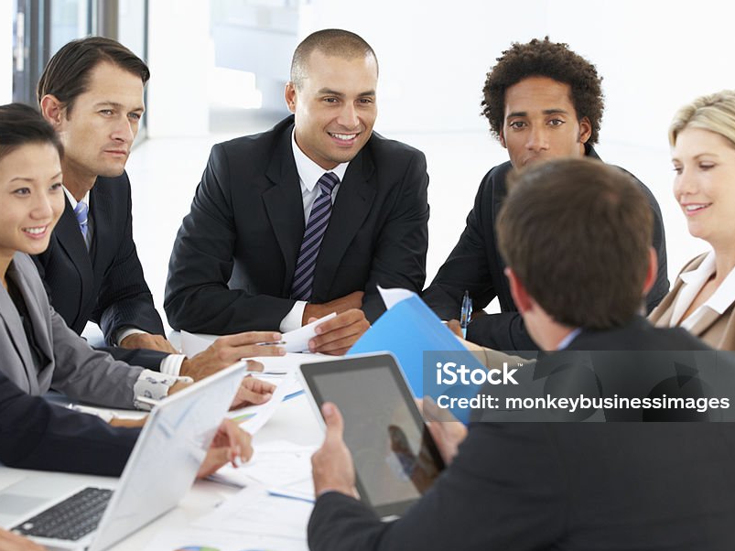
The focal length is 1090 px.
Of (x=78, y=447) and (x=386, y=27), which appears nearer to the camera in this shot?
(x=78, y=447)

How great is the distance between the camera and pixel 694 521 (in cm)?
138

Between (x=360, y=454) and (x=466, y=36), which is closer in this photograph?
(x=360, y=454)

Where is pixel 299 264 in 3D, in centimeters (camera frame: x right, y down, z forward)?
(-23, -4, 364)

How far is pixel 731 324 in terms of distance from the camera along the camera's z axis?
232 cm

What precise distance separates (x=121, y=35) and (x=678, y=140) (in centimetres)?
1036

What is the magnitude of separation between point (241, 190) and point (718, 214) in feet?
5.57

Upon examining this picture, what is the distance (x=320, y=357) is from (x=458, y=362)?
79 cm

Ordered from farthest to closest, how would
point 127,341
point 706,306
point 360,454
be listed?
point 127,341
point 706,306
point 360,454

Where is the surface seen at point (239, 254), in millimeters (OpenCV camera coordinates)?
(-438, -70, 3711)

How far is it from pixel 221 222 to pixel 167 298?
32 centimetres

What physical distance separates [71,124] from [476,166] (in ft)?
28.7

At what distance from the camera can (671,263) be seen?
23.6ft

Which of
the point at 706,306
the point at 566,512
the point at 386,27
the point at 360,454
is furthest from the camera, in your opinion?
the point at 386,27

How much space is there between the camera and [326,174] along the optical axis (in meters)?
3.65

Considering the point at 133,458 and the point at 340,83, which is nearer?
the point at 133,458

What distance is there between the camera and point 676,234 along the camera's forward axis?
817 cm

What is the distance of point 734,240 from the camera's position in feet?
8.07

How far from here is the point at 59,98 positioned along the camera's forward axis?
333 cm

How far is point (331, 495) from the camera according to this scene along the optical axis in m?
1.63

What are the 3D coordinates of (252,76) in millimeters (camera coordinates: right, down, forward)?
(-1690, -2917, 15940)

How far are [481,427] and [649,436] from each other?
0.21 meters

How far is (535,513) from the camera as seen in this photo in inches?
53.4
